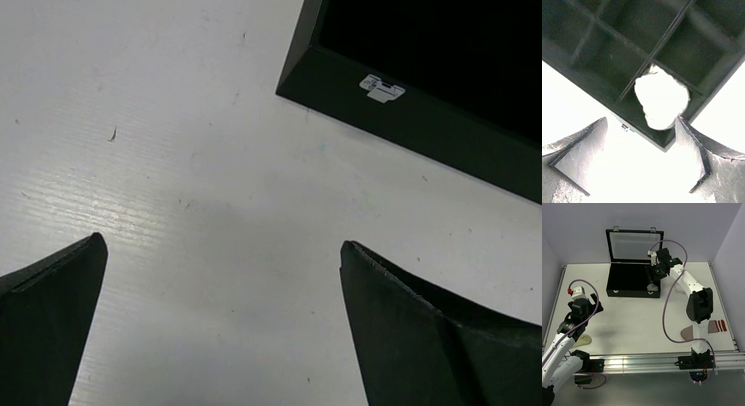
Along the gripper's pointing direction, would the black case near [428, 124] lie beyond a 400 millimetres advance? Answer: Nope.
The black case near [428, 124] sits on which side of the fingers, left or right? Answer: Right.
